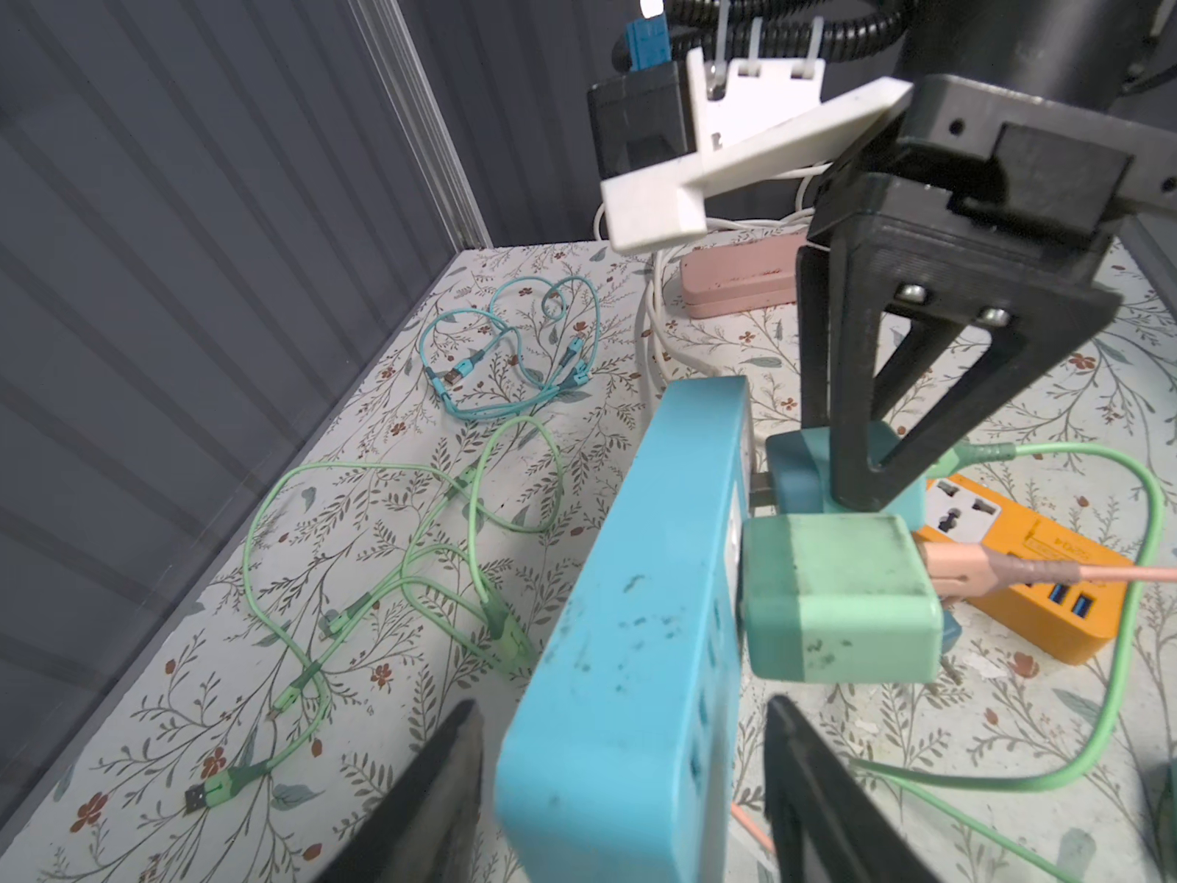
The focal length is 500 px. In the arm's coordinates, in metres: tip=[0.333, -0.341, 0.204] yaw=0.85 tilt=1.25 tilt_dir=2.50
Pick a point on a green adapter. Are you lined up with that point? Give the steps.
Green adapter: at (841, 608)
Going straight down, the gripper lands at: (619, 720)
Gap right in the image ≈ 0.048 m
Gap up in the image ≈ 0.022 m
Image right, in the arm's axes = (cos(yaw), sin(yaw)) = (cos(0.85), sin(0.85)) = (0.660, 0.751)
Image up, in the arm's axes = (-sin(yaw), cos(yaw)) = (-0.751, 0.660)
Move = gap right * image right + gap up * image up = 0.048 * (0.660, 0.751) + 0.022 * (-0.751, 0.660) = (0.015, 0.051) m
Goal = tip + move = (0.333, -0.341) + (0.015, 0.051) = (0.348, -0.290) m
Length of the move = sqrt(0.015^2 + 0.051^2) = 0.053 m
Lined up (within 0.02 m)? 0.053 >= 0.02, so no
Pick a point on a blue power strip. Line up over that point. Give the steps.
Blue power strip: at (621, 737)
Going straight down, the gripper lands at: (619, 720)
Gap right in the image ≈ 0.005 m
Gap up in the image ≈ -0.009 m
Image right, in the arm's axes = (cos(yaw), sin(yaw)) = (cos(0.85), sin(0.85)) = (0.660, 0.751)
Image up, in the arm's axes = (-sin(yaw), cos(yaw)) = (-0.751, 0.660)
Move = gap right * image right + gap up * image up = 0.005 * (0.660, 0.751) + (-0.009) * (-0.751, 0.660) = (0.010, -0.002) m
Goal = tip + move = (0.333, -0.341) + (0.010, -0.002) = (0.343, -0.343) m
Length of the move = sqrt(0.010^2 + (-0.002)^2) = 0.010 m
Lined up already (within 0.02 m)? 0.010 < 0.02, so yes
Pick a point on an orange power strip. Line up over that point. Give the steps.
Orange power strip: at (1062, 617)
Going straight down, the gripper lands at: (619, 720)
Gap right in the image ≈ 0.178 m
Gap up in the image ≈ 0.076 m
Image right, in the arm's axes = (cos(yaw), sin(yaw)) = (cos(0.85), sin(0.85)) = (0.660, 0.751)
Image up, in the arm's axes = (-sin(yaw), cos(yaw)) = (-0.751, 0.660)
Move = gap right * image right + gap up * image up = 0.178 * (0.660, 0.751) + 0.076 * (-0.751, 0.660) = (0.060, 0.184) m
Goal = tip + move = (0.333, -0.341) + (0.060, 0.184) = (0.393, -0.157) m
Length of the move = sqrt(0.060^2 + 0.184^2) = 0.194 m
Lined up already (within 0.02 m)? 0.194 >= 0.02, so no
